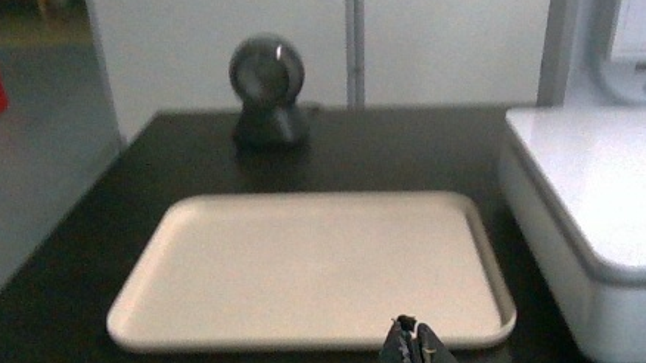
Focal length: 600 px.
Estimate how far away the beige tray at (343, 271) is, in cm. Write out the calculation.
Actual size ≈ 30.0 cm
Opposite edges: (131, 274), (499, 269)
Apparent size = √((499 - 131)² + (274 - 269)²) = 368 px
Depth = focal length × actual size / apparent size = 600 × 30.0 / 368 = 48.9 cm
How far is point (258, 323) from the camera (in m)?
0.444
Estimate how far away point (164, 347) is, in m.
0.419
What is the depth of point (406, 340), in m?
0.092
